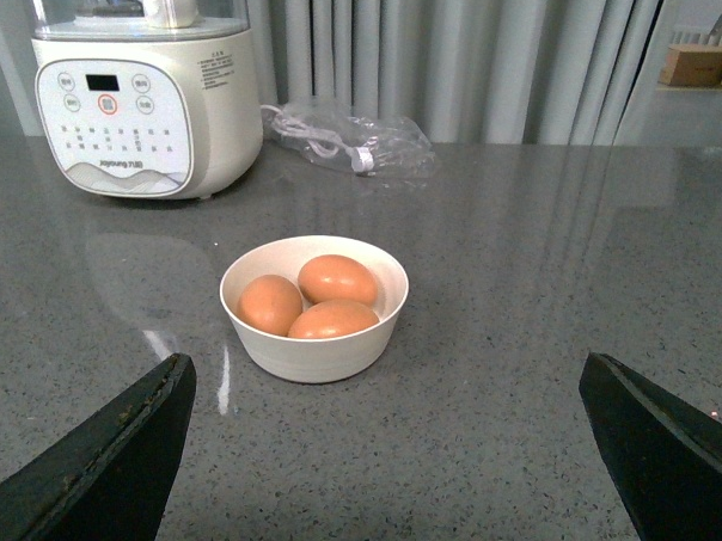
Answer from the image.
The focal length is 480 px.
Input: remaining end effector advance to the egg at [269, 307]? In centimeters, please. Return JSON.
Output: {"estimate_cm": 16.3}
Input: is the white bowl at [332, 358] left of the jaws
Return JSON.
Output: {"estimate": true}
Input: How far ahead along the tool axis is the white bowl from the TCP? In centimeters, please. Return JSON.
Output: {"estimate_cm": 13.0}
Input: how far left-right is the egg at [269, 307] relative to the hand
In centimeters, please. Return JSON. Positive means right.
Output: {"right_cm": -5.2}
